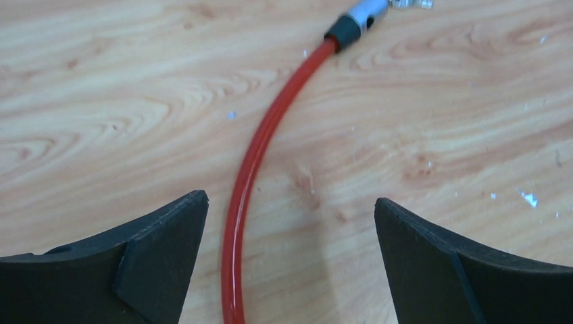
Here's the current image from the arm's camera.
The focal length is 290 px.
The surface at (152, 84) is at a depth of 23 centimeters.
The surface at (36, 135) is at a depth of 21 centimeters.
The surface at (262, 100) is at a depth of 23 centimeters.
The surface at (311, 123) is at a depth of 22 centimeters.
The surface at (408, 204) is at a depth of 21 centimeters.
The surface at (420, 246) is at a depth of 10 centimeters.
